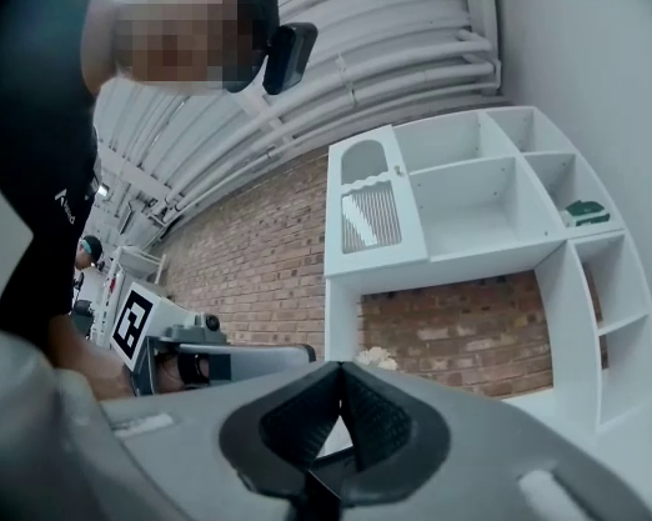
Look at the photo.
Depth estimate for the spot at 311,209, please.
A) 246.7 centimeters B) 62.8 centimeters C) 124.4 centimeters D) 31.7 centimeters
C)
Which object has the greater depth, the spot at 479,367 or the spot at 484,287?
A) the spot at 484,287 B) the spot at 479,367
A)
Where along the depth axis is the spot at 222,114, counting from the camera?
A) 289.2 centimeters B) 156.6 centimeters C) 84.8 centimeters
B)
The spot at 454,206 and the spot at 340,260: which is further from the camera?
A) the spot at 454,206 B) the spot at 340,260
A)
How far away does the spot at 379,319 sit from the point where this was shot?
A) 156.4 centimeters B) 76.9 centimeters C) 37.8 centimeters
B)
